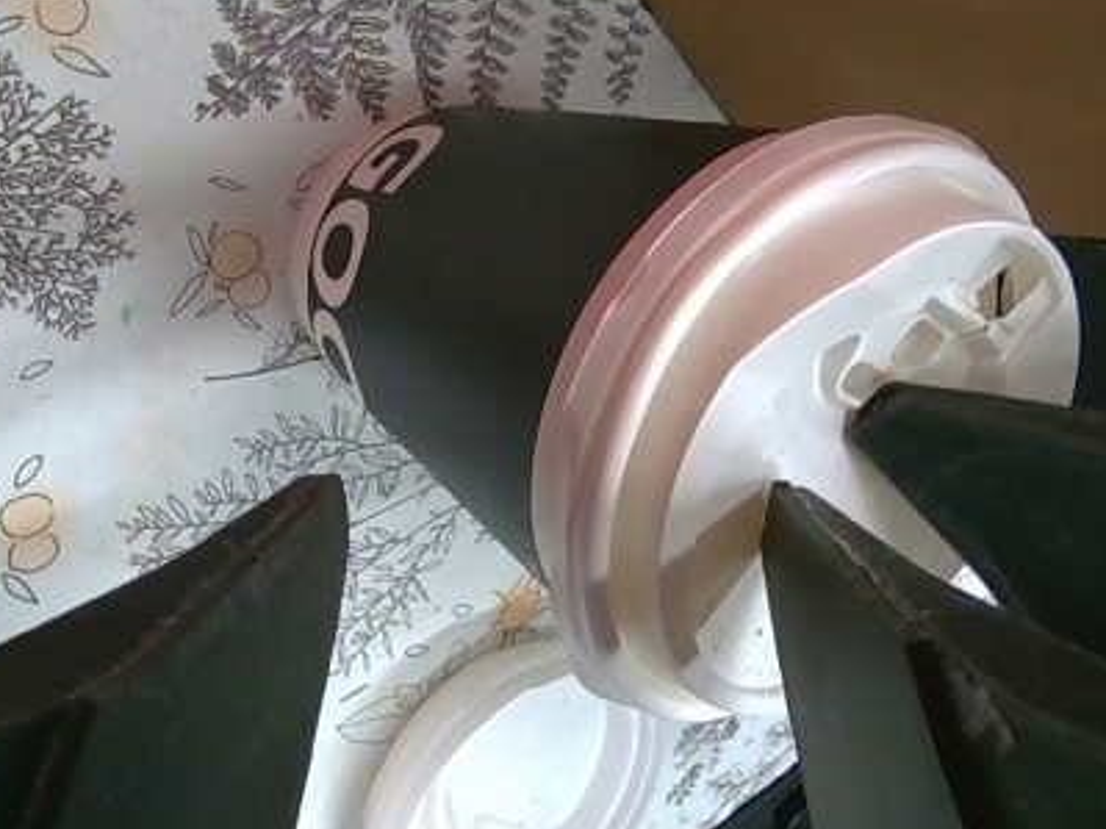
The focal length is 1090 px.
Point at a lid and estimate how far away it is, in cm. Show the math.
Location: (857, 253)
Edges: (553, 589), (1026, 223)
Span in the image = √((1026 - 553)² + (589 - 223)²) = 598 px
True span ≈ 7.8 cm
Distance = focal length × true span / span in the image = 1090 × 7.8 / 598 = 14.2 cm
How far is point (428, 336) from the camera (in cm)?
16.4
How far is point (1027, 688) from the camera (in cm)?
7.8
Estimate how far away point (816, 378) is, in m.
0.138
